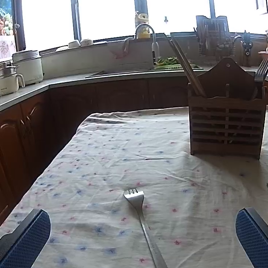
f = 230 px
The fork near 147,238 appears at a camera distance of 0.247 metres.
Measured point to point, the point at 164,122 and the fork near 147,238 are 0.418 metres apart.
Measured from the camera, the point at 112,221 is 0.281 metres away.
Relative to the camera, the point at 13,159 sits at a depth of 1.141 metres.
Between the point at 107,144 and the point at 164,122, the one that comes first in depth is the point at 107,144.
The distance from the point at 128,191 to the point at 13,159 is 1.046 metres.
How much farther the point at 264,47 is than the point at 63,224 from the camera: 1.338 metres.
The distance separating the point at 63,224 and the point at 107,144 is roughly 0.264 metres.
